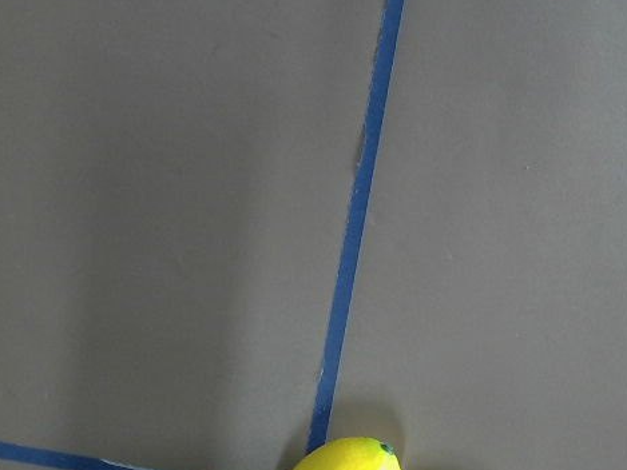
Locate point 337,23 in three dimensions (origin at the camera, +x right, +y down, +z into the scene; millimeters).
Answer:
(13, -117, 334)

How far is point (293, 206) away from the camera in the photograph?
0.35 metres

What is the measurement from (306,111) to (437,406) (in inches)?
7.28

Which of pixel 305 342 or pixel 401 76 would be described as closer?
pixel 401 76

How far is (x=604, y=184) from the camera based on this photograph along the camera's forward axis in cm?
33.6

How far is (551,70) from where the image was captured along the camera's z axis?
0.33 metres

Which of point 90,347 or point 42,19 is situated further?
point 90,347

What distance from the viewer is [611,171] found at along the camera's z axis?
33.5 cm

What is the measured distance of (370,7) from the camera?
1.088 feet

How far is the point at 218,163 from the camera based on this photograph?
1.143 feet

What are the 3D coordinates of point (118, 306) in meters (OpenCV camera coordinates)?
(-0.110, 0.040, 0.362)

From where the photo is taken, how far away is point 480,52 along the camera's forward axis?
331 millimetres

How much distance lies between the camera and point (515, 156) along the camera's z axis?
1.106 ft

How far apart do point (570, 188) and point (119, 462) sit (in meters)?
0.30

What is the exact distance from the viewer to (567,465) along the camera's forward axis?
0.36 metres

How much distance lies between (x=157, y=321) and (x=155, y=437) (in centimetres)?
6.8

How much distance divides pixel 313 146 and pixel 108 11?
0.439 feet

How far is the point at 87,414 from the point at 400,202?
21.7cm

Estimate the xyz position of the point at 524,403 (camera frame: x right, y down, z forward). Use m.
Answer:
(0.122, 0.098, 0.355)

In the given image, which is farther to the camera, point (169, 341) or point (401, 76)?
point (169, 341)

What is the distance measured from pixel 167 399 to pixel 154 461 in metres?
0.04
